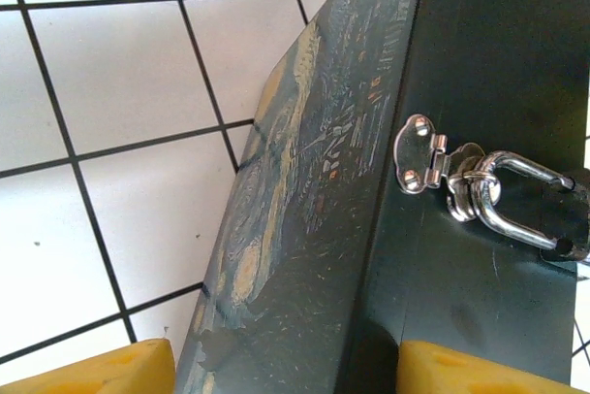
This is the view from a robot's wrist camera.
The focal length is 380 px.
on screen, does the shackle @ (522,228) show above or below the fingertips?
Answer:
above
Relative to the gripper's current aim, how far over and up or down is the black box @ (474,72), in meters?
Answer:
right: 0.061; up: 0.060
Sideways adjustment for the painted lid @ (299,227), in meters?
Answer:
right: 0.006
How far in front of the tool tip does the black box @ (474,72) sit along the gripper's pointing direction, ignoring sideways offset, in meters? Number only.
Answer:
0.061
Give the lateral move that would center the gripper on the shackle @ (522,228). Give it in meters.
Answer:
right: 0.069
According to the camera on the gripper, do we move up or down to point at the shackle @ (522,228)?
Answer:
up
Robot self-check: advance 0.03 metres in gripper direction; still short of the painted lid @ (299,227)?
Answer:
yes
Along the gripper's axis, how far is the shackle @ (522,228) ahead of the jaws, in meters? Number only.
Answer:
0.029
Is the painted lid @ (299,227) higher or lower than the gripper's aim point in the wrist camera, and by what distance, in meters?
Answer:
up: 0.009
